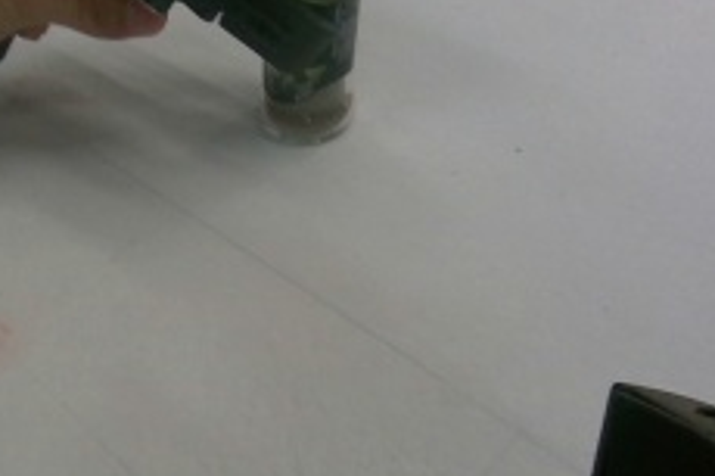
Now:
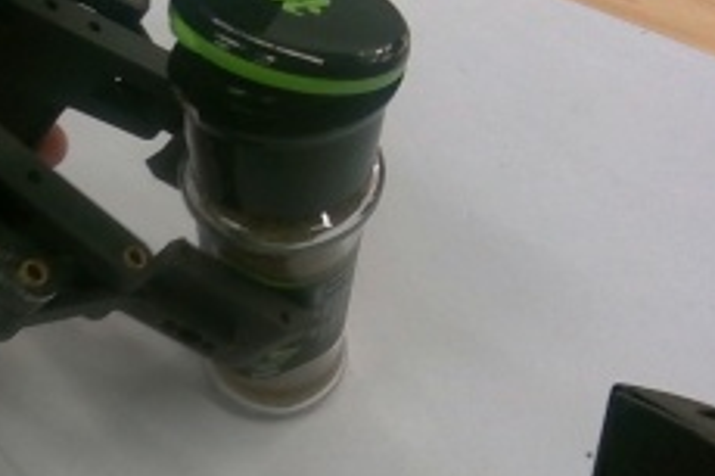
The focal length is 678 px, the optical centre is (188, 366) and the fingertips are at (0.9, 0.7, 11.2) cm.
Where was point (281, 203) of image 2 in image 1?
out of view
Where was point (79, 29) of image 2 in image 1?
out of view
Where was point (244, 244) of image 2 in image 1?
out of view
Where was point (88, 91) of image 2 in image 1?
out of view
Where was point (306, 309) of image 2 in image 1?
[331, 22]
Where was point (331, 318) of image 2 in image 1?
[345, 42]
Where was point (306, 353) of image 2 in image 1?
[330, 73]
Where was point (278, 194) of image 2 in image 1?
out of view
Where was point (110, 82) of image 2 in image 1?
out of view
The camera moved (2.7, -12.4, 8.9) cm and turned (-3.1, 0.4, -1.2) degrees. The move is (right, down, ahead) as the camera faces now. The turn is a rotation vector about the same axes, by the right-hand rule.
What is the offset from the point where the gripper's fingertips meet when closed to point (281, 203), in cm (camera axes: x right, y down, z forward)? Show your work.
In image 1: out of view, so can't triangulate
Estimated depth: about 12.5 cm
Right of the camera = (x - centre x) * depth / focal length = (281 - 188) * 12.5 / 678 = 1.7 cm
Down from the camera = (y - centre y) * depth / focal length = (203 - 366) * 12.5 / 678 = -3.0 cm
Offset = (right, down, depth) - fingertips = (1.7, -3.0, 12.5) - (0.9, 0.7, 11.2) = (0.8, -3.7, 1.3) cm
Between the fingers? no
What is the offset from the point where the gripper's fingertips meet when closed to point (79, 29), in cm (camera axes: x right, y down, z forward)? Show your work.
In image 1: out of view, so can't triangulate
Estimated depth: about 14.2 cm
Right of the camera = (x - centre x) * depth / focal length = (79 - 188) * 14.2 / 678 = -2.3 cm
Down from the camera = (y - centre y) * depth / focal length = (29 - 366) * 14.2 / 678 = -7.1 cm
Offset = (right, down, depth) - fingertips = (-2.3, -7.1, 14.2) - (0.9, 0.7, 11.2) = (-3.2, -7.8, 3.0) cm
Between the fingers? no
